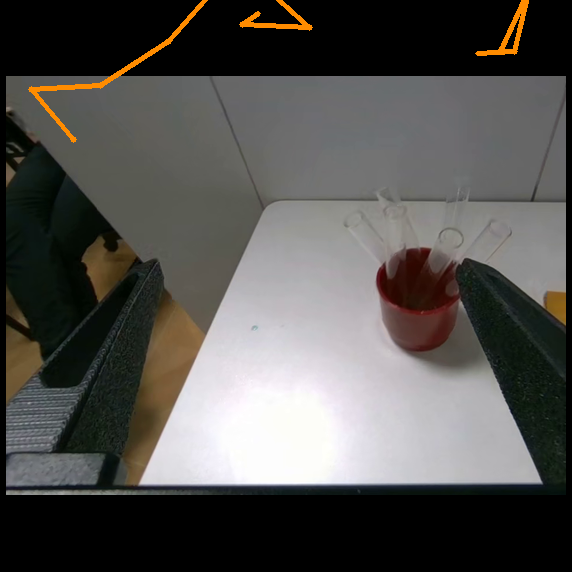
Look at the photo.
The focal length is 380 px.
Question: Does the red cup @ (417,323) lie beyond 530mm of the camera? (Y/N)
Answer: N

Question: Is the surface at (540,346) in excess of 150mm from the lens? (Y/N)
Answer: N

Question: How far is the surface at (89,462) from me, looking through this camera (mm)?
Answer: 62

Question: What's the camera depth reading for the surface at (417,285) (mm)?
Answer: 413

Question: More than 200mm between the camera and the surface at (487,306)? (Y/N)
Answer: N

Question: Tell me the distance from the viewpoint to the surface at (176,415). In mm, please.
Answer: 453

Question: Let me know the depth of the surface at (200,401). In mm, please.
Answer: 457

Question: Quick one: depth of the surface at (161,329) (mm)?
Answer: 1644

